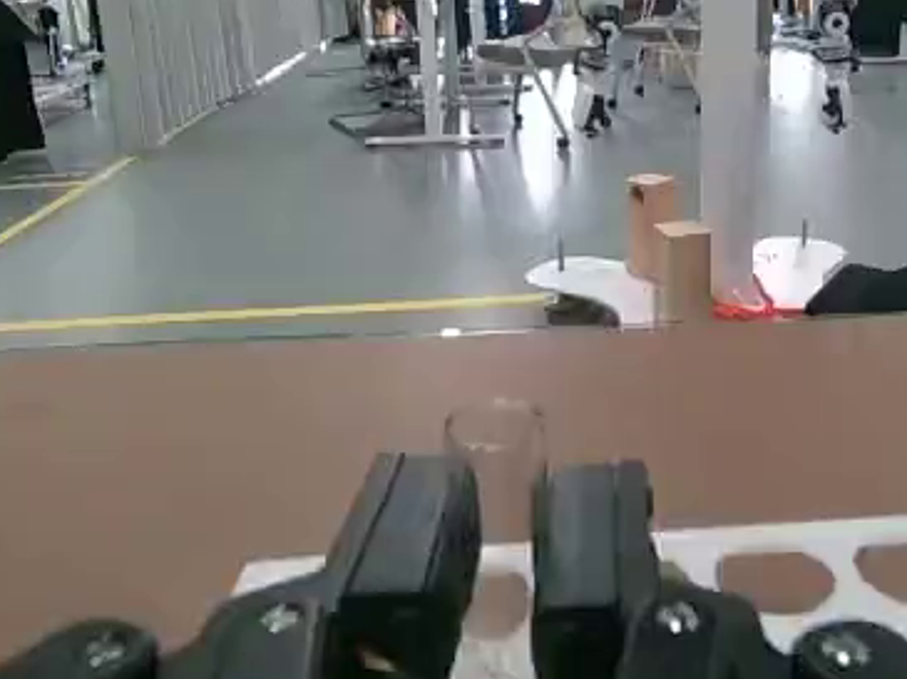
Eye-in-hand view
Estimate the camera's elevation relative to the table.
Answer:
8.9 inches.
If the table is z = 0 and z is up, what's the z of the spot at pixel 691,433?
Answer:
0.0 inches.
